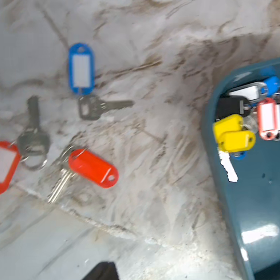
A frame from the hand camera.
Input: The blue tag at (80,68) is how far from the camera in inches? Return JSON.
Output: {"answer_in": 10.2}
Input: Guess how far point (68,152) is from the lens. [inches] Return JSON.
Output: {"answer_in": 10.2}
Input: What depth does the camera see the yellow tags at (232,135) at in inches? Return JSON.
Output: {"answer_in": 9.8}
